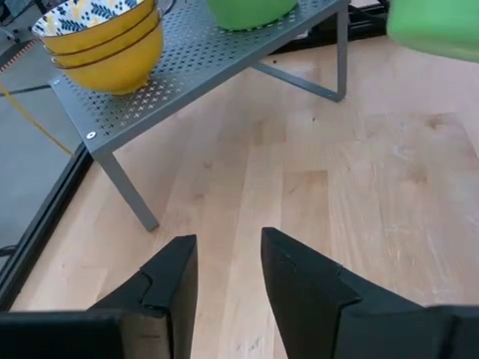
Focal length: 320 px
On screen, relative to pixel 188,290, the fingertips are higher.
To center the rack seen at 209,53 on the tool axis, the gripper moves 0.1in to the right and 2.7in up.
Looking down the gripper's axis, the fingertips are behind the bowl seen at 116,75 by 8.5in.
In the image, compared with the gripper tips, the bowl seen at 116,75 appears higher.
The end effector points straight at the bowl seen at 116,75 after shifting 3.3in to the left and 1.9in up.
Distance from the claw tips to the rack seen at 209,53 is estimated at 11.0in.
